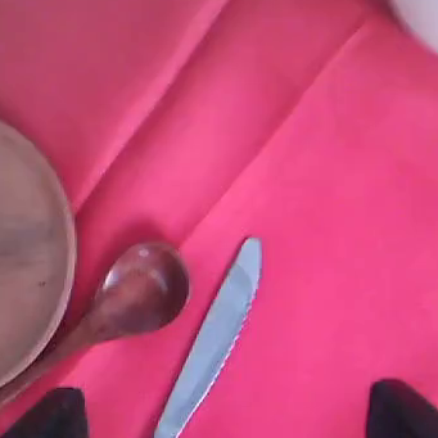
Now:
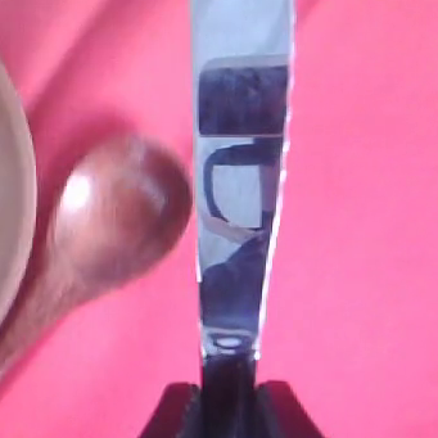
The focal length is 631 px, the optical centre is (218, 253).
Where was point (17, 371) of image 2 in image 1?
[63, 375]
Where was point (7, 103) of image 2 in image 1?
[62, 202]
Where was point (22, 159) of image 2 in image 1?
[69, 238]
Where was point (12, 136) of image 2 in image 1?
[64, 223]
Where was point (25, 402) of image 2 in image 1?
hidden
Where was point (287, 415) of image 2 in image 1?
on the gripper
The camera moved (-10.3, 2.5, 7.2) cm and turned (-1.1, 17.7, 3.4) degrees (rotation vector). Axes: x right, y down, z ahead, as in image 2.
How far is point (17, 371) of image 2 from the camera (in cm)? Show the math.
Match in image 1: (63, 375)
Lens distortion: small
Corrected for the turn = (63, 375) rotated by (1.1, -17.7, -3.4) degrees = (-159, 395)
Parallax in x = -159 - 17 = -176 px
Pixels from centre = -159 - 218 = -377 px
Depth = (focal length × move right - pixels from centre × move ahead) / parallax = (631 × (-10.3) - (-377) × 7.2) / (-176) = (-6499.3 - (-2714.4)) / (-176) = -3784.9 / (-176) = 21.5 cm
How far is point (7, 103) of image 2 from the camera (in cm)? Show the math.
Match in image 1: (62, 202)
Lens distortion: small
Corrected for the turn = (62, 202) rotated by (1.1, -17.7, -3.4) degrees = (-174, 199)
Parallax in x = -174 - 7 = -181 px
Pixels from centre = -174 - 218 = -392 px
Depth = (focal length × move right - pixels from centre × move ahead) / parallax = (631 × (-10.3) - (-392) × 7.2) / (-181) = (-6499.3 - (-2822.4)) / (-181) = -3676.9 / (-181) = 20.3 cm
